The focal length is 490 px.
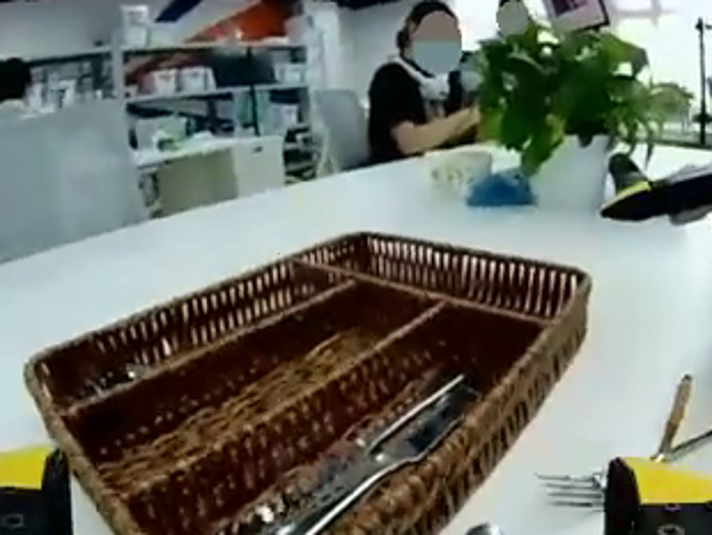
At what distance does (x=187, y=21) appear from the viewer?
487.1 centimetres

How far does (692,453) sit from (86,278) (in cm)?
66.3

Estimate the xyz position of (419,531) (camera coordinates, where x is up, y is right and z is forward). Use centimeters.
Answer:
(-11.4, 2.7, 18.5)

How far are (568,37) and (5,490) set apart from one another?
0.81 meters

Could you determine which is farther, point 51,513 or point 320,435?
point 320,435

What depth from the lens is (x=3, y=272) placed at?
0.62 meters

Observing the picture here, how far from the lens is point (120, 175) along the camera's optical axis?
89.0cm

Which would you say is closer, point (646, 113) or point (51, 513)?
point (51, 513)

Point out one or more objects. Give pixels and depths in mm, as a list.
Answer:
- potted green plant [570,102]: 622 mm

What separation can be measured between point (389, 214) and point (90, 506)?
0.65m

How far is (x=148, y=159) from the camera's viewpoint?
276.0 cm

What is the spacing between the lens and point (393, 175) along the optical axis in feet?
3.81

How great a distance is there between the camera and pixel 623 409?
0.27m

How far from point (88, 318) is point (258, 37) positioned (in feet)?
19.11

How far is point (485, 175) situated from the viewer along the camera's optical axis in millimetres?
840

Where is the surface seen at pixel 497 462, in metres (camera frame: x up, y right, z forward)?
(-0.106, 0.076, 0.239)

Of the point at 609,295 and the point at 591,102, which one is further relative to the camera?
the point at 591,102

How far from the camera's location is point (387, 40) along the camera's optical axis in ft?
18.54
